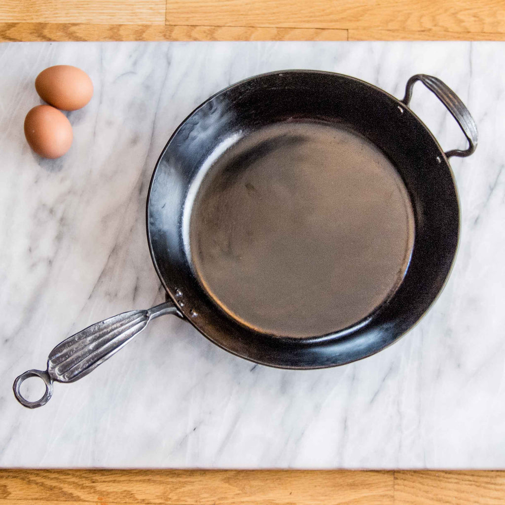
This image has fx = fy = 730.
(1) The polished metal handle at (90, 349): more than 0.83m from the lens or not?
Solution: No
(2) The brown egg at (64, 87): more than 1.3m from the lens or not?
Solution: No
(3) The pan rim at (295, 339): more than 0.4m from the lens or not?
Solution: Yes
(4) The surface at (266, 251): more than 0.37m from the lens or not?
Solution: Yes
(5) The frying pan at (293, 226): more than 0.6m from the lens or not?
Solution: Yes
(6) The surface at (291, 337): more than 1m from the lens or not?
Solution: No
